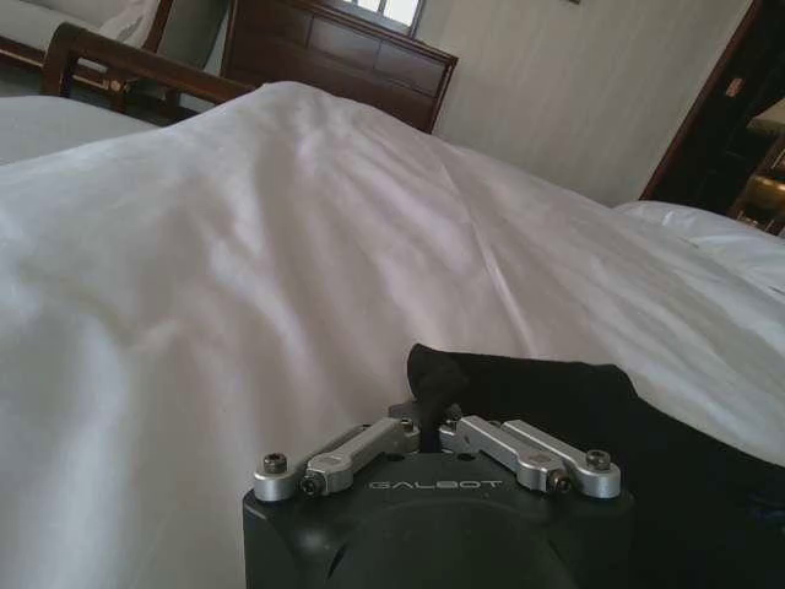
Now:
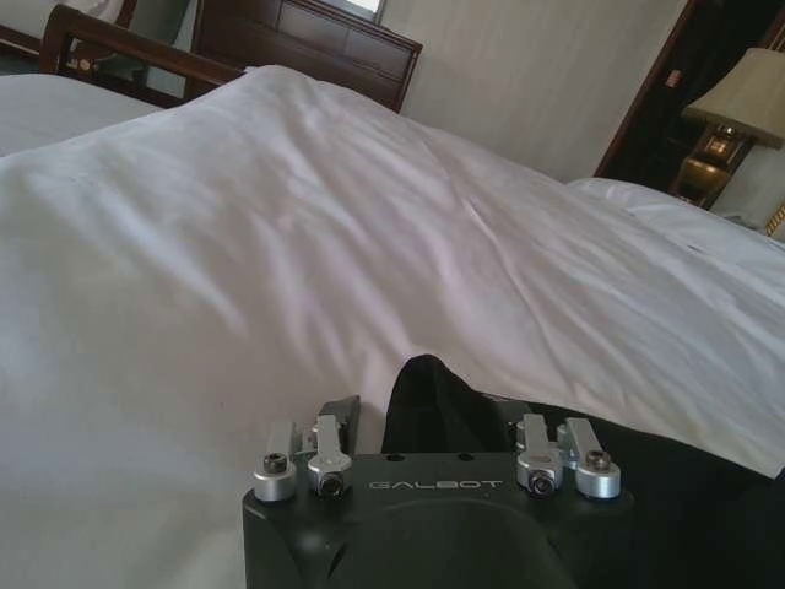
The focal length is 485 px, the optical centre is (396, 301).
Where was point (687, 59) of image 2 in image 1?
[749, 66]
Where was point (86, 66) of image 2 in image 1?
[117, 87]
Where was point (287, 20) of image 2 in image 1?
[318, 35]
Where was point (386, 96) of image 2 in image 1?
[418, 113]
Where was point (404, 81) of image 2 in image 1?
[437, 97]
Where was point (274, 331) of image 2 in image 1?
out of view
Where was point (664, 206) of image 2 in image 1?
[736, 237]
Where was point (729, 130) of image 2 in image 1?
out of view
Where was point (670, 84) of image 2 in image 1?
[730, 93]
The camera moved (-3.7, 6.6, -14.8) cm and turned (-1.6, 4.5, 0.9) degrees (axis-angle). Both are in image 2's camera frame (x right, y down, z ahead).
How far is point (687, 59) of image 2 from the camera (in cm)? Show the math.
Match in image 1: (749, 66)
Lens distortion: small
With the camera's turn undone = (749, 66) rotated by (1.6, -4.5, -0.9) degrees = (694, 57)
Parallax in x = 694 - 687 = 7 px, too small to triangulate
Depth ≈ 309.5 cm
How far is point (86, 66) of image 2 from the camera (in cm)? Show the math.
Match in image 1: (117, 87)
Lens distortion: small
With the camera's turn undone = (117, 87) rotated by (1.6, -4.5, -0.9) degrees = (56, 64)
Parallax in x = 56 - 86 = -30 px
Pixels from centre = 56 - 396 = -340 px
Depth = (focal length * move right - pixels from centre * move ahead) / parallax = (485 * (-3.7) - (-340) * (-14.8)) / (-30) = (-1794.5 - 5032) / (-30) = -6826.5 / (-30) = 227.6 cm
